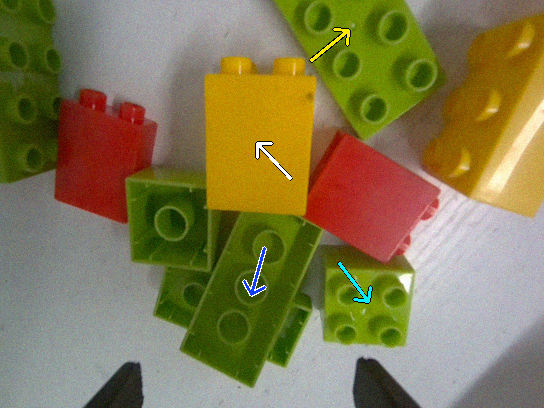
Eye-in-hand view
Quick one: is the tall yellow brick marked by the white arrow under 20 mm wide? No.
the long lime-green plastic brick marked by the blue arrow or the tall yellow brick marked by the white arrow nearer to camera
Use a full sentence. When the long lime-green plastic brick marked by the blue arrow and the tall yellow brick marked by the white arrow are compared by distance to the camera, the closer is the tall yellow brick.
